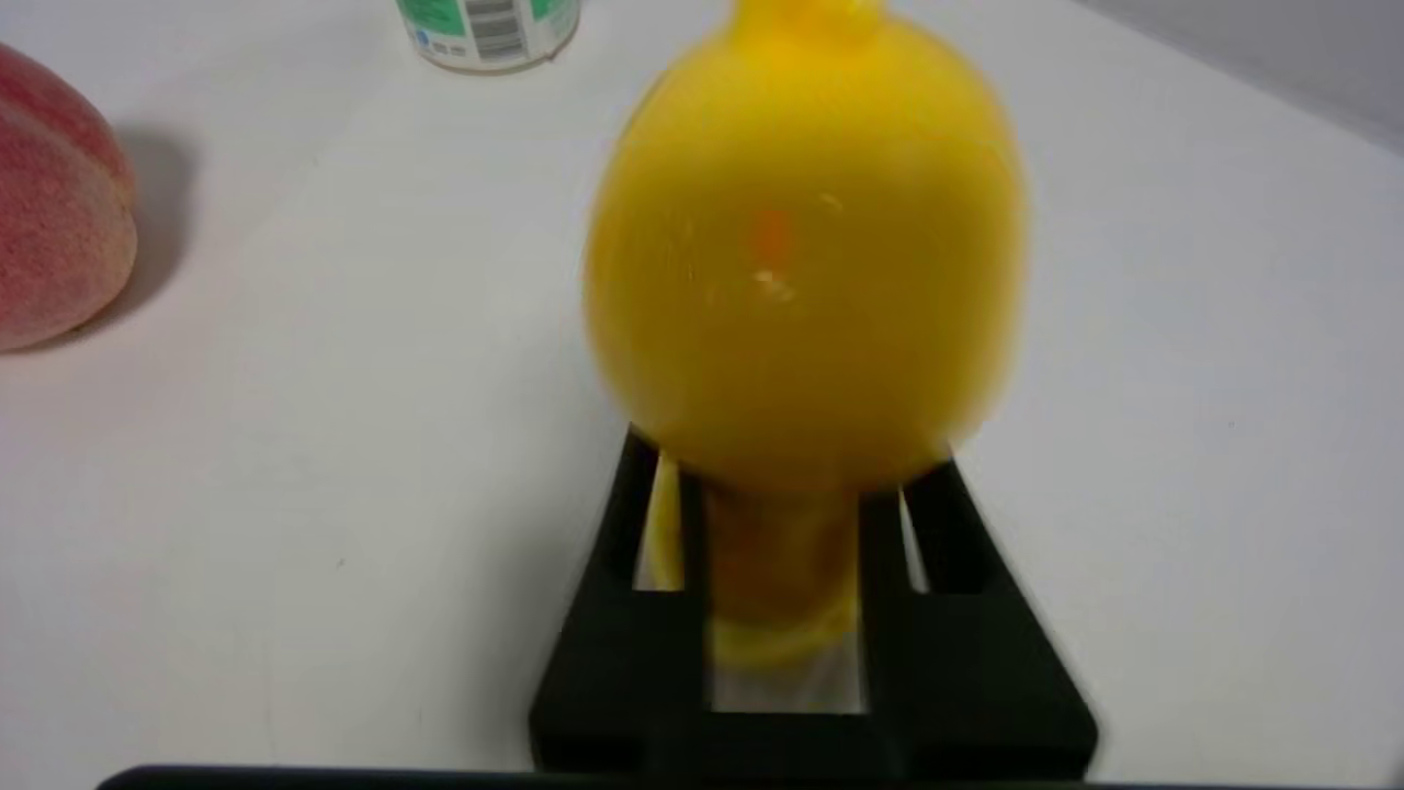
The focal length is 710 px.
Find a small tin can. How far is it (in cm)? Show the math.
Location: (470, 34)
Edges: (409, 36), (570, 36)
Size in pixels = 570 − 409 = 161 px
Actual size ≈ 5.5 cm
Distance = focal length × actual size ÷ size in pixels = 710 × 5.5 ÷ 161 = 24.3 cm
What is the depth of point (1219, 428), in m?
0.190
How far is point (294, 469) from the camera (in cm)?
17.7
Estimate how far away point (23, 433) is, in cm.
18.0
